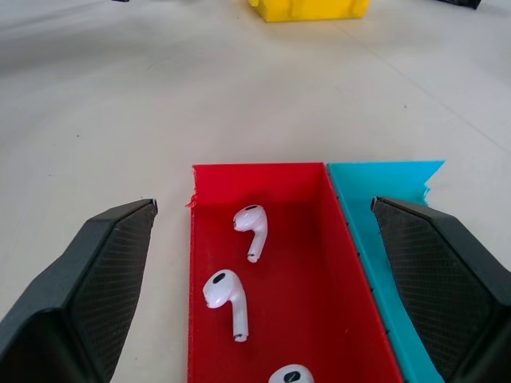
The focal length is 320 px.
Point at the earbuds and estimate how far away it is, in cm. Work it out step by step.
Position in the image: (252, 228)
Opposite edges: (244, 208), (262, 248)
Span in the image = sqrt((262 - 244)**2 + (248 - 208)**2) = 44 px
Physical span ~ 2.6 cm
Distance from the camera = focal length * physical span / span in the image = 320 * 2.6 / 44 = 18.9 cm
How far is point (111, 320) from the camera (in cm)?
6.8
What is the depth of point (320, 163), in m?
0.187
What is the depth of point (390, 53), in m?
0.381
